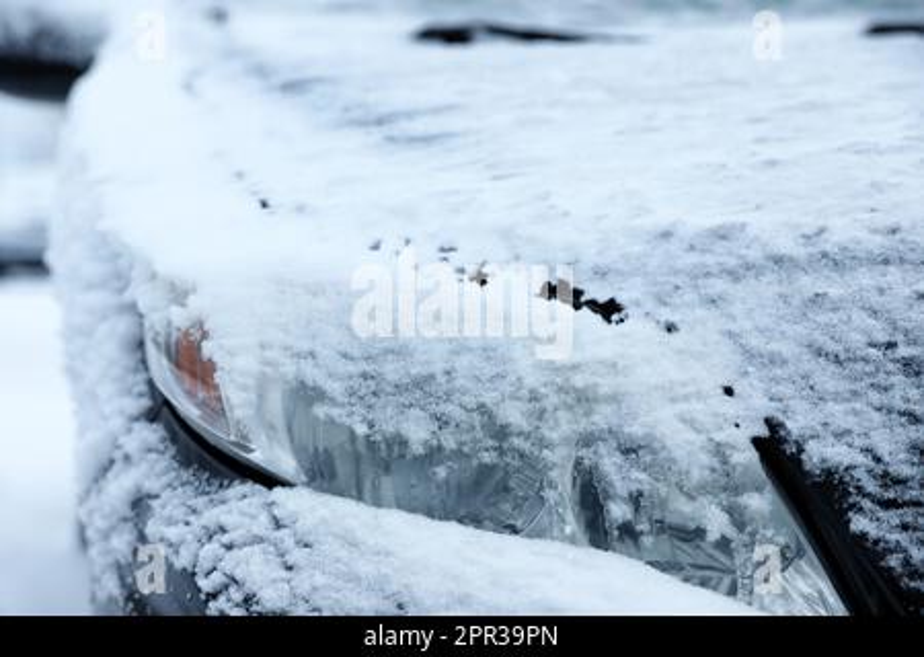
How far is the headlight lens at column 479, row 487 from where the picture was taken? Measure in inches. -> 41.2 in
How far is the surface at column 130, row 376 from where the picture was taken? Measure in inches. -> 50.8 in
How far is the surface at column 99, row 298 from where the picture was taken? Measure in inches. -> 53.9 in
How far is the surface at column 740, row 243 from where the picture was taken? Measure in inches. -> 42.1 in
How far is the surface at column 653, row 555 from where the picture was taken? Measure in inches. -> 39.9 in
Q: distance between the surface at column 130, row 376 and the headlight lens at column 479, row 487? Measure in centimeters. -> 39.9 cm
